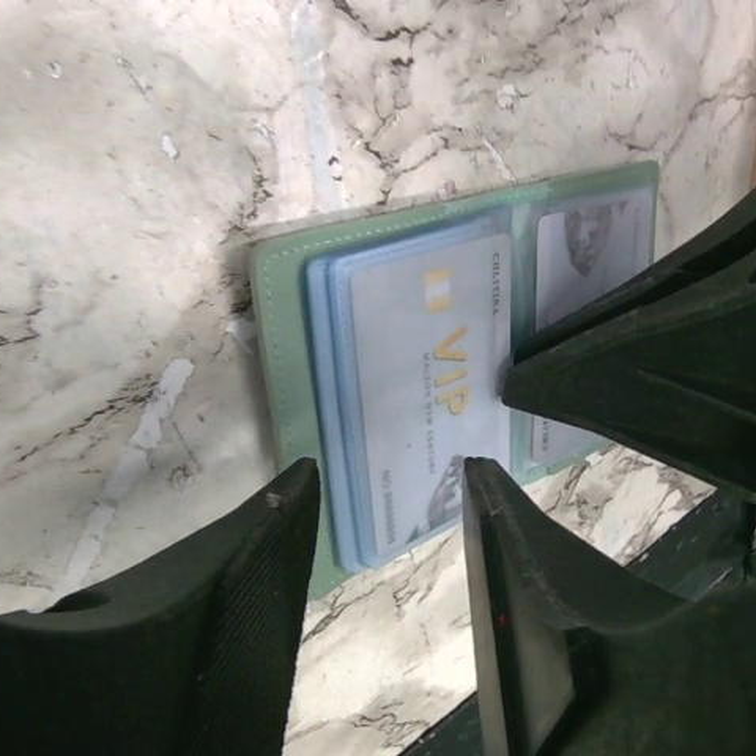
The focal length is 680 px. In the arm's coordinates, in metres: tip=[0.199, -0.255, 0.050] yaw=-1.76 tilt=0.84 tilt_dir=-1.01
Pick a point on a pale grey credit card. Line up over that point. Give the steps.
Pale grey credit card: pixel (429, 298)
Spot straight below the gripper: (304, 422)
Offset right in the picture ≈ 0.037 m
Offset up in the picture ≈ 0.028 m
Picture right, in the arm's axes = (cos(yaw), sin(yaw)) = (cos(-1.76), sin(-1.76)) = (-0.188, -0.982)
Picture up, in the arm's axes = (-sin(yaw), cos(yaw)) = (0.982, -0.188)
Move = offset right × picture right + offset up × picture up = 0.037 × (-0.188, -0.982) + 0.028 × (0.982, -0.188) = (0.021, -0.042) m
New position = tip + move = (0.199, -0.255) + (0.021, -0.042) = (0.220, -0.297) m
Length of the move = √(0.021² + (-0.042)²) = 0.047 m
Lined up before the move (within 0.02 m)? 0.047 ≥ 0.02, so no
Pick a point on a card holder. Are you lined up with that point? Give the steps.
Card holder: pixel (572, 221)
Spot straight below the gripper: (304, 422)
Offset right in the picture ≈ 0.095 m
Offset up in the picture ≈ 0.045 m
Picture right, in the arm's axes = (cos(yaw), sin(yaw)) = (cos(-1.76), sin(-1.76)) = (-0.188, -0.982)
Picture up, in the arm's axes = (-sin(yaw), cos(yaw)) = (0.982, -0.188)
Move = offset right × picture right + offset up × picture up = 0.095 × (-0.188, -0.982) + 0.045 × (0.982, -0.188) = (0.026, -0.102) m
New position = tip + move = (0.199, -0.255) + (0.026, -0.102) = (0.225, -0.357) m
Length of the move = √(0.026² + (-0.102)²) = 0.105 m
Lined up (within 0.02 m)? 0.105 ≥ 0.02, so no
